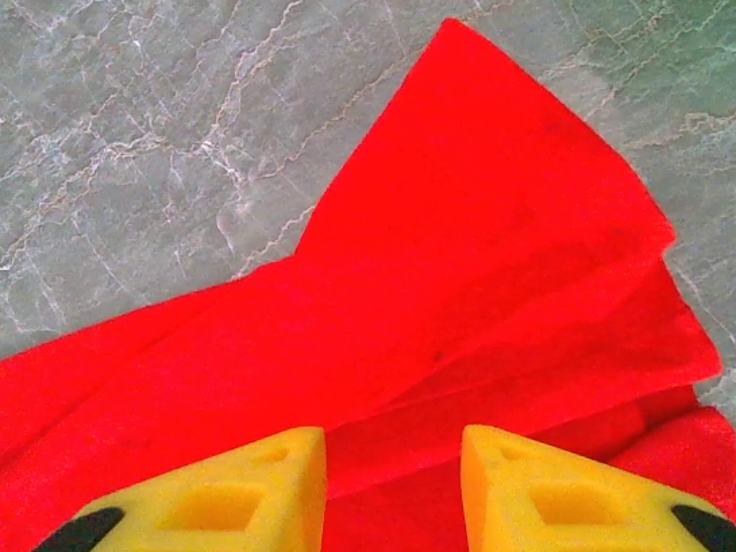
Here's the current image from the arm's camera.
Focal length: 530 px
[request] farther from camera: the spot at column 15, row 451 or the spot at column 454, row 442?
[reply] spot at column 15, row 451
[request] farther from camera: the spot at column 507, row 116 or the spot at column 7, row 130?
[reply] spot at column 7, row 130
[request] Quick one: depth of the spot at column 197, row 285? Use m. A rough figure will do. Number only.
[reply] 0.17
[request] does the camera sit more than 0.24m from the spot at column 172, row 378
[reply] no
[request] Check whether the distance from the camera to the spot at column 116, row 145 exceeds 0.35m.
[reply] no
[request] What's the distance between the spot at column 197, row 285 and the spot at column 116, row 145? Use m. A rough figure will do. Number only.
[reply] 0.05
